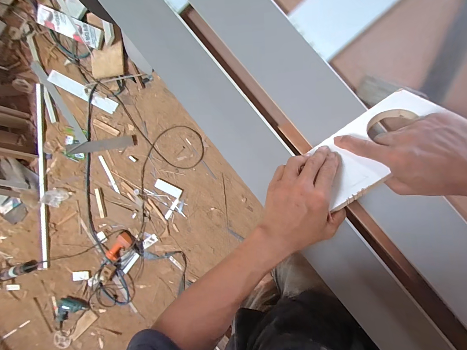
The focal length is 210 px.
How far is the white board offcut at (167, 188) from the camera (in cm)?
130.3
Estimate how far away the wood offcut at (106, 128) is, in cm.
132.4
